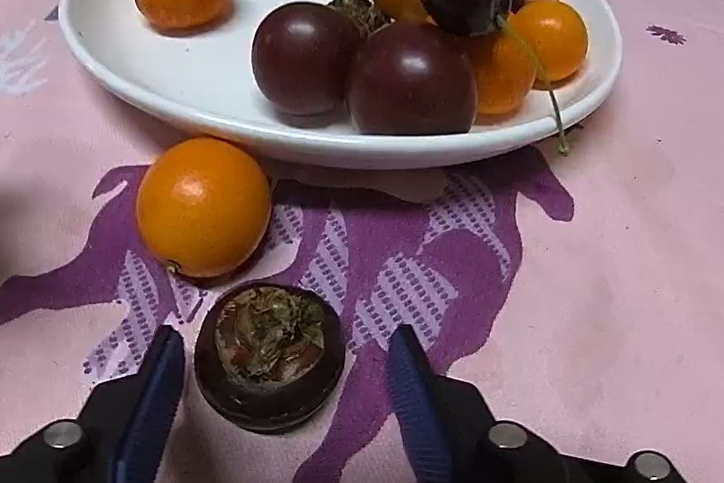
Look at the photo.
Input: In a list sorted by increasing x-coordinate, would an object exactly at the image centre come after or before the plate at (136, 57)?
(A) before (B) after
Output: (B)
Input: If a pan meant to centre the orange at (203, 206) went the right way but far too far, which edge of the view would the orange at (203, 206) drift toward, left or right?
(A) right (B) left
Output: (A)
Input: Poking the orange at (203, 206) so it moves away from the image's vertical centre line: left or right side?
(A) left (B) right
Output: (B)
